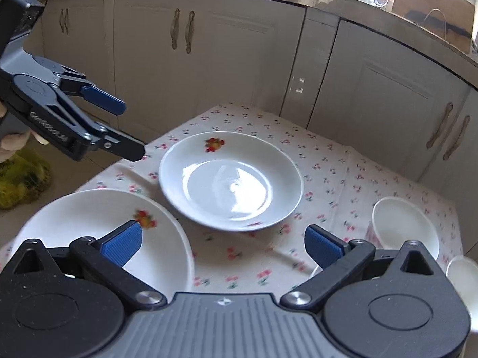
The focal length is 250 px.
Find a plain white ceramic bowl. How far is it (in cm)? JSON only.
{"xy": [235, 182], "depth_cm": 35.3}
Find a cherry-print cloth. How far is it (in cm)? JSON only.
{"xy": [344, 183], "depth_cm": 37.8}
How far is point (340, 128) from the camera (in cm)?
64.8
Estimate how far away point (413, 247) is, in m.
0.073
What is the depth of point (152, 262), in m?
0.234
